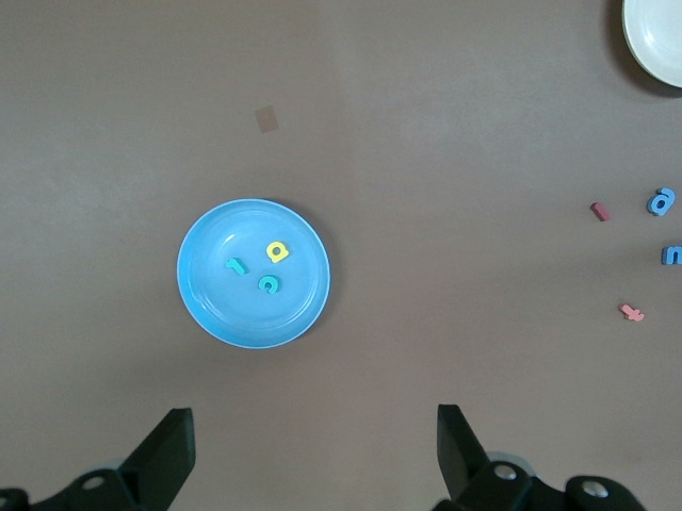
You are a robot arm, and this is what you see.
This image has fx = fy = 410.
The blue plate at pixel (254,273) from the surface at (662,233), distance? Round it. 55 cm
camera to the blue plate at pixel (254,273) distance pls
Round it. 55 cm
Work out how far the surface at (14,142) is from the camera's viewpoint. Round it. 52 cm
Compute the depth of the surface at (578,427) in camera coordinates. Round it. 60 cm
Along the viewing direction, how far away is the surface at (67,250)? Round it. 55 cm
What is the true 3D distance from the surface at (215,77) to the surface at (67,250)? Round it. 30 cm
